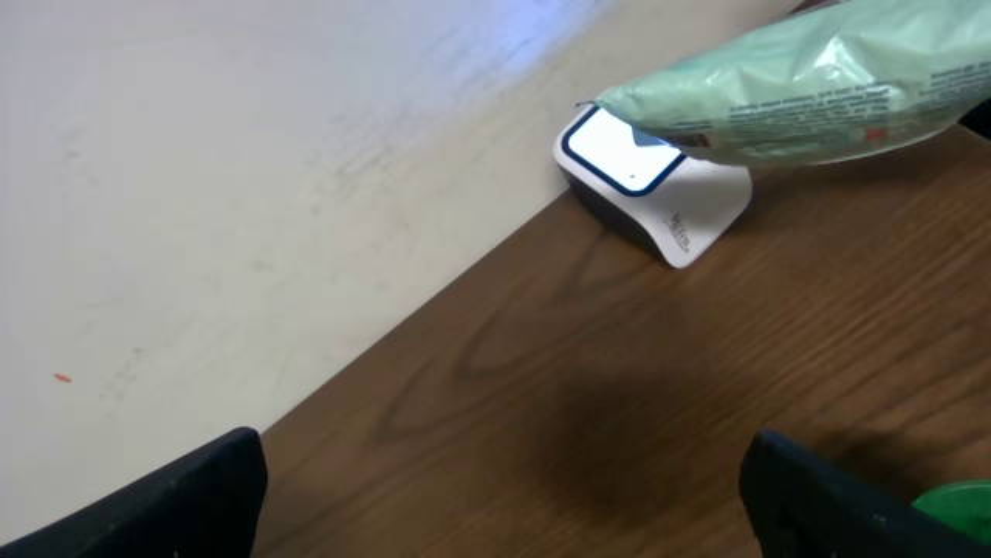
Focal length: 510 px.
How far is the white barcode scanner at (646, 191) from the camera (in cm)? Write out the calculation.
Actual size ≈ 13.9 cm
Edge pixels: (554, 153), (729, 226)
Size in the image = √((729 - 554)² + (226 - 153)²) = 190 px
Depth = focal length × actual size / size in the image = 510 × 13.9 / 190 = 37.3 cm
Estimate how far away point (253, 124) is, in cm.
35.0
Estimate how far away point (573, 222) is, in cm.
45.5
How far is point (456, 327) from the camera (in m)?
0.45
